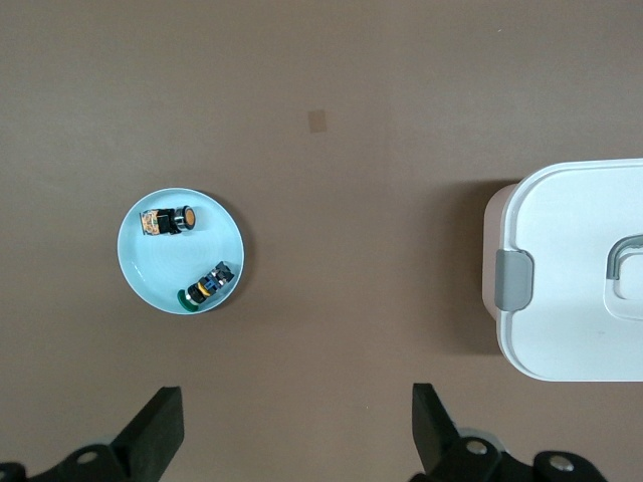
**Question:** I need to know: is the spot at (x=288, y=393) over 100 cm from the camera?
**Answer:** No

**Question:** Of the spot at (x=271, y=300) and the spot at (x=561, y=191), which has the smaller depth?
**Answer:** The spot at (x=561, y=191)

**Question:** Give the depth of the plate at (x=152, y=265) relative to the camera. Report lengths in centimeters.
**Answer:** 57.7 cm

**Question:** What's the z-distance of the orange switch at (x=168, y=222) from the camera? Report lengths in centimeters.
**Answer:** 53.5 cm

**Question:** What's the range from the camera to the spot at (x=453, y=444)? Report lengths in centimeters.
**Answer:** 10.9 cm

